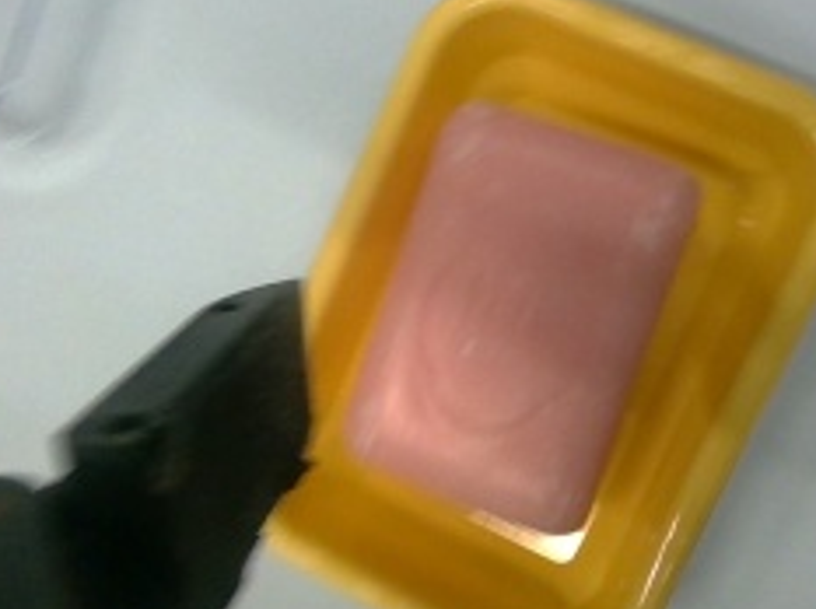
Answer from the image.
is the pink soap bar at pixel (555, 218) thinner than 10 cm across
Yes
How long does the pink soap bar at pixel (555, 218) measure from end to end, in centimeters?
Approximately 7.4 cm
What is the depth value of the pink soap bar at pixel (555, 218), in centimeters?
Approximately 14.3 cm
